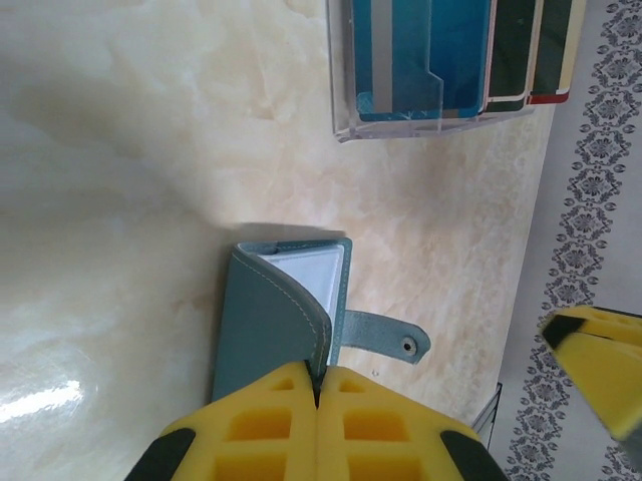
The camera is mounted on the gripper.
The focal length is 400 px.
**Which one's nearer, point column 144, row 408 or point column 589, row 154?**
Point column 144, row 408

**Depth estimate for point column 192, row 87, please.**
12.8 centimetres

**Could you check if point column 77, row 169 is closer to the camera than 30 centimetres? (Y/N)**
Y

**Point column 21, row 312 to point column 192, row 87, how far?**
8.2 centimetres

**Find the depth of point column 427, row 159.**
28.1 centimetres

**Calculate the distance from point column 589, row 154 to point column 427, row 159.**
49.8 centimetres

**Point column 516, row 243 is how far from the camera?**
57.9 centimetres

